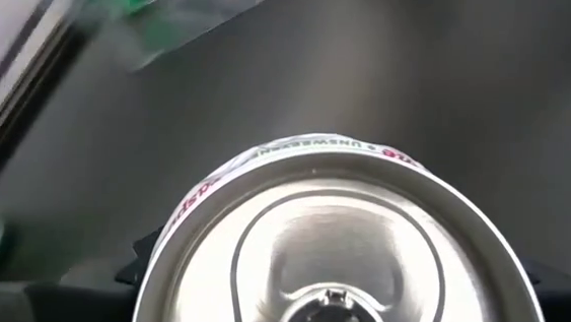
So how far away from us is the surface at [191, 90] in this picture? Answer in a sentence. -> Along the camera's viewing axis, the surface at [191, 90] is 0.385 metres out.
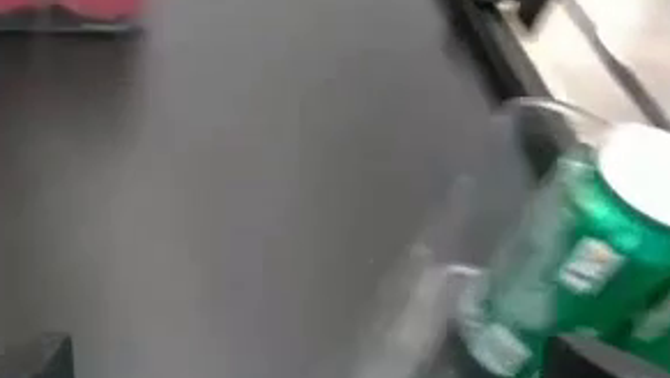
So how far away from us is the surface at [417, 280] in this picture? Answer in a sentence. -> Along the camera's viewing axis, the surface at [417, 280] is 0.405 metres out.
